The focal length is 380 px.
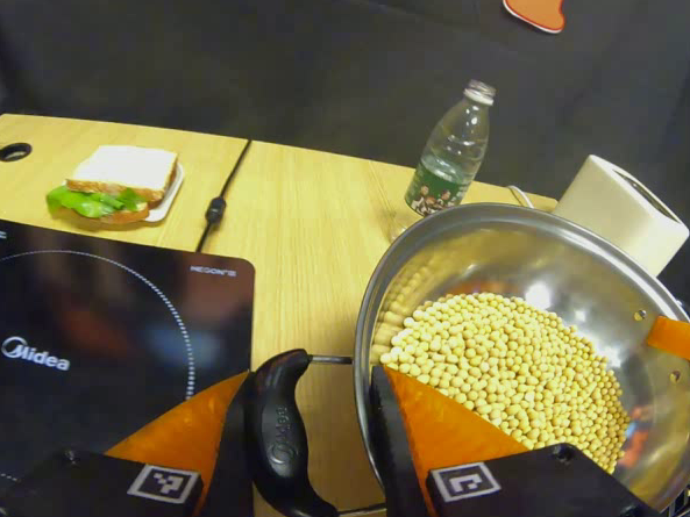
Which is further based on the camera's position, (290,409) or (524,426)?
(524,426)

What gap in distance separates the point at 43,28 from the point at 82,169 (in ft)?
1.362

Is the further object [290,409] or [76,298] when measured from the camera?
[76,298]

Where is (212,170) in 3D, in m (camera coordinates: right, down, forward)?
(-0.183, -0.136, 0.477)

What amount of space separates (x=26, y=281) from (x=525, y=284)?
396 mm

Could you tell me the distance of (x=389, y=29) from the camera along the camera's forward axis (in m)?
0.483

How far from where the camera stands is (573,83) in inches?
22.84

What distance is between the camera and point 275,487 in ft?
0.293

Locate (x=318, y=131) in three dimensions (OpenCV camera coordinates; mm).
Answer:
(-46, -256, 626)

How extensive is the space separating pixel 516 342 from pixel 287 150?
0.491 m

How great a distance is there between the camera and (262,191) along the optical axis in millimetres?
466

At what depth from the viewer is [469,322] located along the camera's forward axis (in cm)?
25.2

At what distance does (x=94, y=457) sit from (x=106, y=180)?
0.356 meters

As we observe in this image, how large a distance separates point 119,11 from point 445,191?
60.3 cm

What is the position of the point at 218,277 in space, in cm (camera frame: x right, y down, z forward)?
(-10.2, 1.9, 29.0)

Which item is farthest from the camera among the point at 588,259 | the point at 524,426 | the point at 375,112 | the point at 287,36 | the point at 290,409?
the point at 375,112

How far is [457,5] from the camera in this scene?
0.453 meters

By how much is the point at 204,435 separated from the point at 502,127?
2.436ft

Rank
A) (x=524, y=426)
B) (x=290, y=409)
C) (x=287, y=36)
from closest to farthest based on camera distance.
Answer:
(x=290, y=409), (x=524, y=426), (x=287, y=36)

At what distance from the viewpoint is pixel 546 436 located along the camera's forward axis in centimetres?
18.2

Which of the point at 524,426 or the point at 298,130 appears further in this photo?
the point at 298,130

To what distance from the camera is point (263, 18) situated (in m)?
0.455

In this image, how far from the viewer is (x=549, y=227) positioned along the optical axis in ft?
0.868
